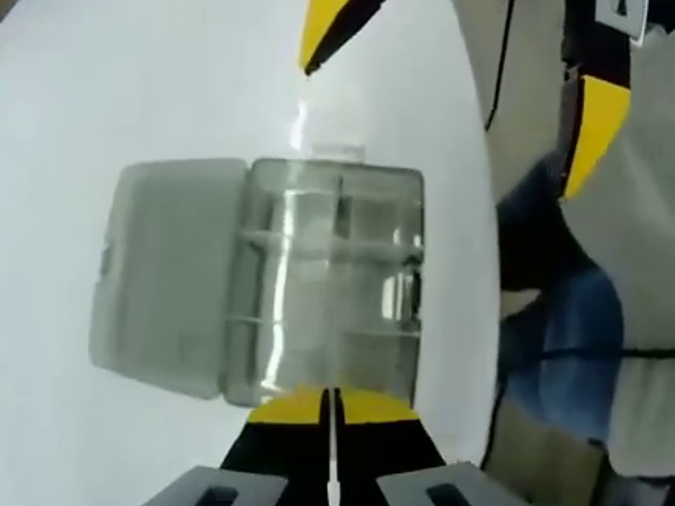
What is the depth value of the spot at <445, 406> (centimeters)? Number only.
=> 22.5
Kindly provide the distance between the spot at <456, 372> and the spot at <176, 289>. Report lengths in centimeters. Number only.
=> 22.0
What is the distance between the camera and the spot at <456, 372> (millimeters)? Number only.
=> 231
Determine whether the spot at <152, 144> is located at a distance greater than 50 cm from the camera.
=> No.
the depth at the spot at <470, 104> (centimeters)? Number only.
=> 28.4
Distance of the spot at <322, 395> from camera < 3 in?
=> No.
